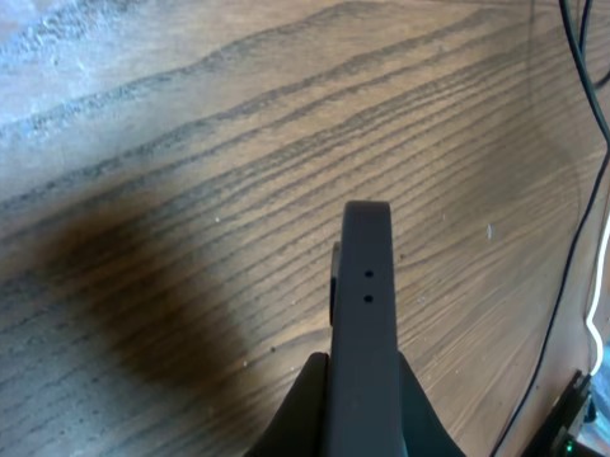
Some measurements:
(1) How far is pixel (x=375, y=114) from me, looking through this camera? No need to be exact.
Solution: Roughly 0.17 metres.
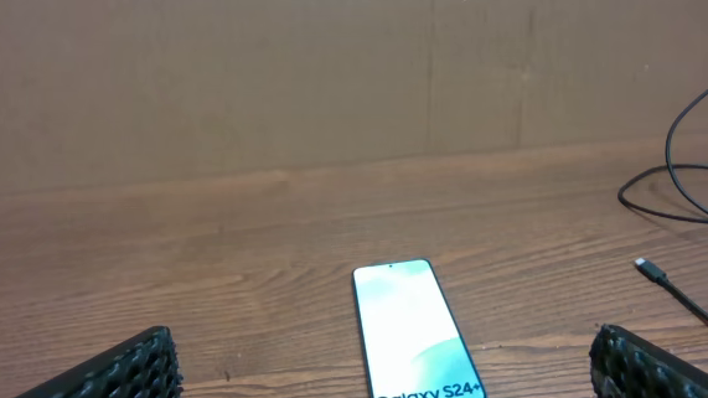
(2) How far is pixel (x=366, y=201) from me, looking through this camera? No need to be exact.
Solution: Roughly 0.52 metres.
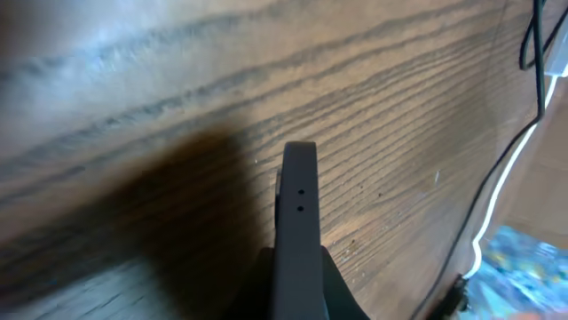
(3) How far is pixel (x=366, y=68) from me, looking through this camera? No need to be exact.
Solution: Roughly 0.12 metres.
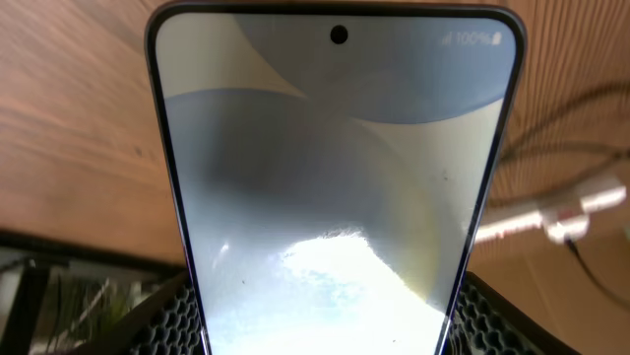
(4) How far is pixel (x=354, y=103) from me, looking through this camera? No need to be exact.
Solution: Roughly 0.07 metres.
